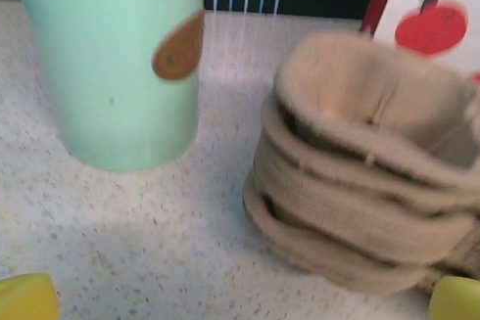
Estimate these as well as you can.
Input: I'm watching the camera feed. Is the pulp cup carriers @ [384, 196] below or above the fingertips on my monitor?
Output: Above.
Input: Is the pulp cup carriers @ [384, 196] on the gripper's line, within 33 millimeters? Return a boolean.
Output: False
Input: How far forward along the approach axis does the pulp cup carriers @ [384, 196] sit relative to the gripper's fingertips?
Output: 59 millimeters.
